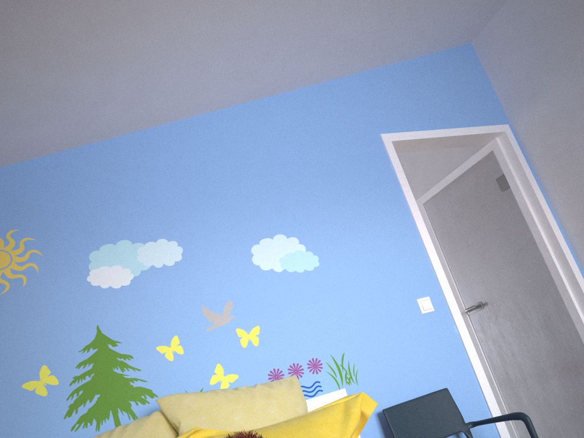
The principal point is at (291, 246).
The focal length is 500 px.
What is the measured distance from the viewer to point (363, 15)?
258 centimetres

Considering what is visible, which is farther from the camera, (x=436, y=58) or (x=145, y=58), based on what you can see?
(x=436, y=58)

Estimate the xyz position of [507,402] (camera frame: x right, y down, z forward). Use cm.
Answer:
(155, 112, 363)

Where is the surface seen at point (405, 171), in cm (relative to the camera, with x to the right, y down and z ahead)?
(102, -67, 455)

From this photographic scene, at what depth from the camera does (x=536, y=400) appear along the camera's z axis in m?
3.41

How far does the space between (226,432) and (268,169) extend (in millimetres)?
1443

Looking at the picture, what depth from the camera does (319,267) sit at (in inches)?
99.3

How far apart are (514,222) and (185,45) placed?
2.42m

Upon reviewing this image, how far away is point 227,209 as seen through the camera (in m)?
2.48

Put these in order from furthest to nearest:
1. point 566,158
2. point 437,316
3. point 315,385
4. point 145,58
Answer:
point 566,158 → point 437,316 → point 315,385 → point 145,58

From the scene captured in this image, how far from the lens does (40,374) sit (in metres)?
1.94

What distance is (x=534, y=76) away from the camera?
3.21 m

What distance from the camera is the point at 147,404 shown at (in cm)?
203

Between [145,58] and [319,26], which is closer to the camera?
[145,58]

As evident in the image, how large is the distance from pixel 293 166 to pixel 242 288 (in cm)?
77

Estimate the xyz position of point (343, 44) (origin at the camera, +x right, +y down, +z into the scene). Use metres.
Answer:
(0.28, -1.10, 2.74)

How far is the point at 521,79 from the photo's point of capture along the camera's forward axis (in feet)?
10.8

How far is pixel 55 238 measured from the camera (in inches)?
85.0

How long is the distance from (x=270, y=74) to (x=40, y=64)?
1.18m

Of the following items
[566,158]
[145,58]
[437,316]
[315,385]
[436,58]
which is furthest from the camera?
[436,58]

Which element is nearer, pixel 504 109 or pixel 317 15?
pixel 317 15

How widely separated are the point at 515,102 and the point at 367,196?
140 cm

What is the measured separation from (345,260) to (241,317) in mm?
634
